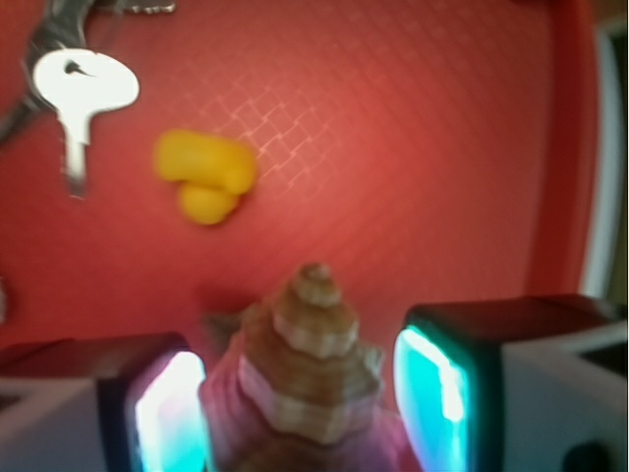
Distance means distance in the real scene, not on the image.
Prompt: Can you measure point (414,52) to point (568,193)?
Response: 3.7 inches

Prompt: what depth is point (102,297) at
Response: 5.4 inches

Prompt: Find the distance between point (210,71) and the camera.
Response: 5.2 inches

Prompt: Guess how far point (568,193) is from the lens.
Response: 5.4 inches

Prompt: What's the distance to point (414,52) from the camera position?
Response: 5.5 inches

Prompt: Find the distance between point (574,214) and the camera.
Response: 5.4 inches

